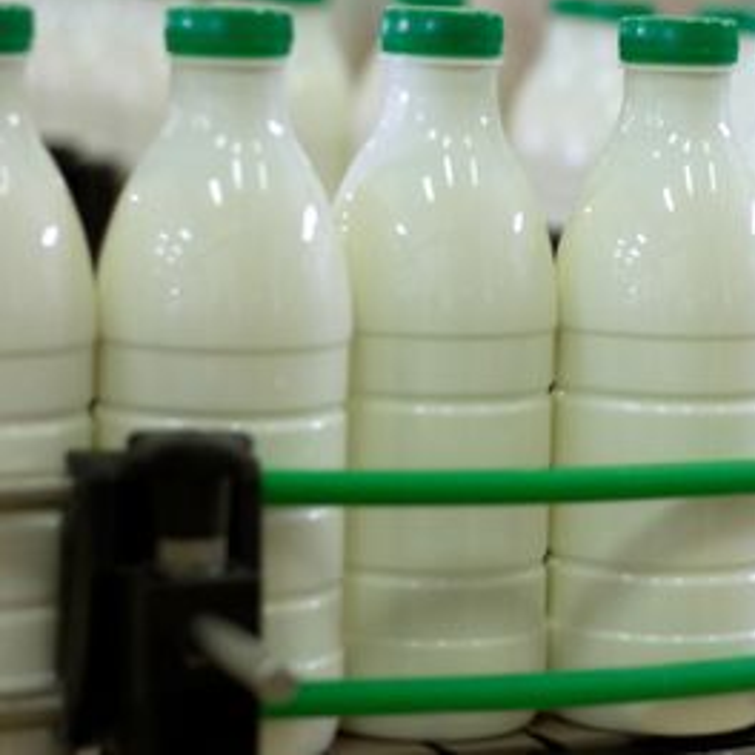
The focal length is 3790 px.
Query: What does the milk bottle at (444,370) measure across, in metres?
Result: Best guess: 0.068 m.
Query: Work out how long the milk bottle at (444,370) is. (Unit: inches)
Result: That's around 10.0 in.
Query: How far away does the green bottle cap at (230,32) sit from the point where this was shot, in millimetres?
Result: 1294 mm or so.
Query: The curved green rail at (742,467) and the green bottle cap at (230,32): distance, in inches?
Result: Around 9.1 in, point to point.
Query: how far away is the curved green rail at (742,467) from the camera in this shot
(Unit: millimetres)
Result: About 1304 mm from the camera.
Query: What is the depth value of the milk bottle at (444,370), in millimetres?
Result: Approximately 1318 mm.
